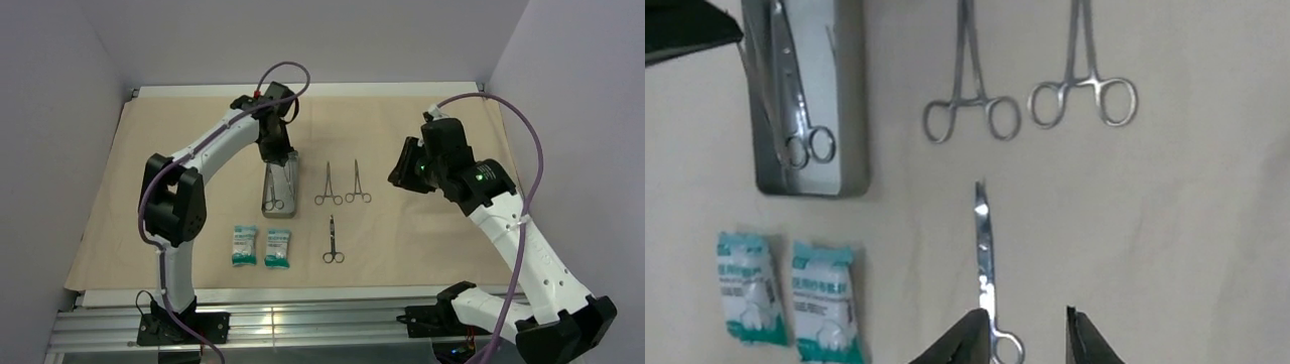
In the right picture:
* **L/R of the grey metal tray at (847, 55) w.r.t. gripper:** left
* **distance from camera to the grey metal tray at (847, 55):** 40 cm
